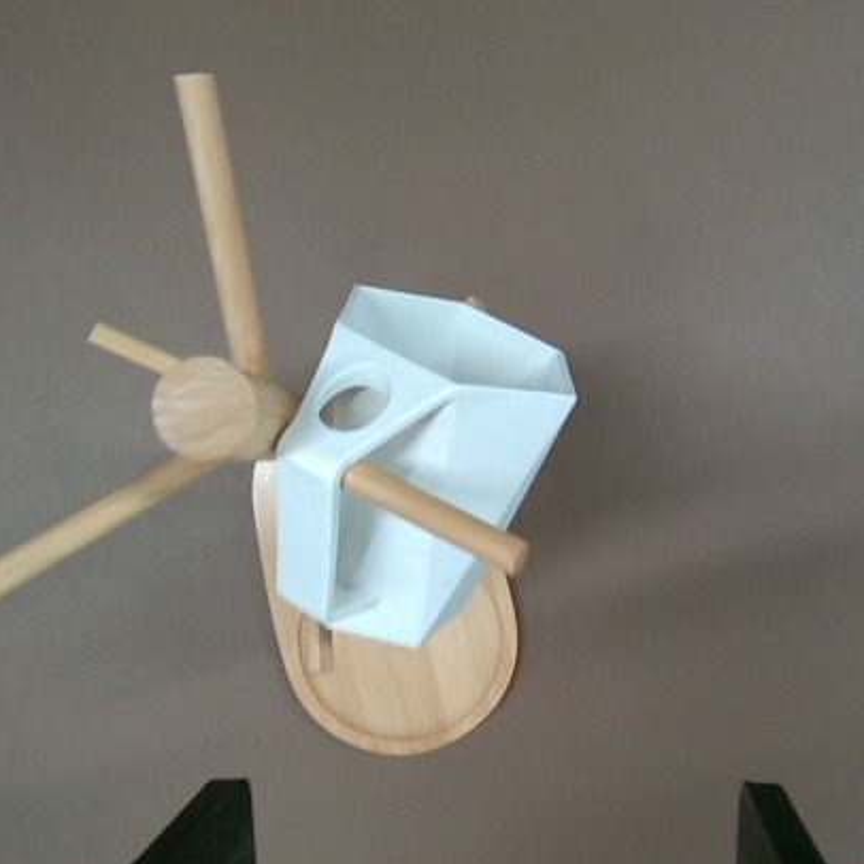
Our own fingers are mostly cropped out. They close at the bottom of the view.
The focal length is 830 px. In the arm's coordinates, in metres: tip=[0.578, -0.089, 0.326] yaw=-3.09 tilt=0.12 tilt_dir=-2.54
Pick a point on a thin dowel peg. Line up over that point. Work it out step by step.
Thin dowel peg: pixel (196, 94)
Spot straight below the gripper: (477, 611)
Offset right in the image ~ -0.074 m
Offset up in the image ~ 0.175 m
Image right, in the arm's axes = (cos(yaw), sin(yaw)) = (cos(-3.09), sin(-3.09)) = (-0.999, -0.052)
Image up, in the arm's axes = (-sin(yaw), cos(yaw)) = (0.052, -0.999)
Move = offset right * image right + offset up * image up = -0.074 * (-0.999, -0.052) + 0.175 * (0.052, -0.999) = (0.083, -0.171) m
New position = tip + move = (0.578, -0.089) + (0.083, -0.171) = (0.661, -0.260) m
Length of the move = sqrt(0.083**2 + (-0.171)**2) = 0.190 m
Lined up already (within 0.02 m)? 0.190 >= 0.02, so no
